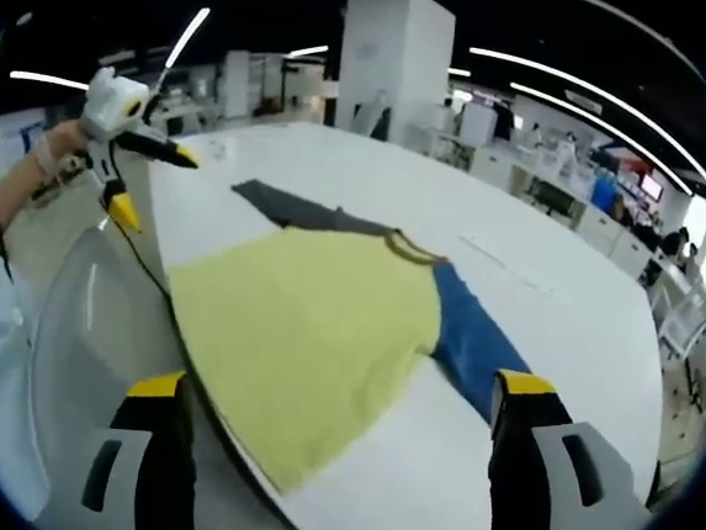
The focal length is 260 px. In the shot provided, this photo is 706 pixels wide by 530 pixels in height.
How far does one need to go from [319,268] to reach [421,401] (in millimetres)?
258

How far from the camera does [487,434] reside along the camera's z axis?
0.224 metres

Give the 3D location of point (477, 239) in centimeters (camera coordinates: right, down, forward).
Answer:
(30.1, -6.0, 57.9)

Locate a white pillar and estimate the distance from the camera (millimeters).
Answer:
(382, 52), 2256 millimeters

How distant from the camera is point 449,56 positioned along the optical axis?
2448 mm

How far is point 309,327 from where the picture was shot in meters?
0.326

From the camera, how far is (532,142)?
3.850m

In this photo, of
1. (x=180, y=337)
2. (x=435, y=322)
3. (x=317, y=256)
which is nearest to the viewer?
(x=180, y=337)

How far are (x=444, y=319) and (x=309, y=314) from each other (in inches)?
7.54

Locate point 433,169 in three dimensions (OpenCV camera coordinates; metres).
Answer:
(0.346, -0.407, 1.030)

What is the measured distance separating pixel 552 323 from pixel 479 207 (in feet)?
1.579

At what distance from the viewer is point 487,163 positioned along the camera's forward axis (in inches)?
81.36

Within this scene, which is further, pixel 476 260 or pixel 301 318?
pixel 476 260

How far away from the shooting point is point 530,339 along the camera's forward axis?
0.343 m

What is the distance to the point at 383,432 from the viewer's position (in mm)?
228

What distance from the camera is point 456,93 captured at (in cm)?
436.4

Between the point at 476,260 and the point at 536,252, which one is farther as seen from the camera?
the point at 536,252

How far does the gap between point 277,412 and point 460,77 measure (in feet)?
23.131
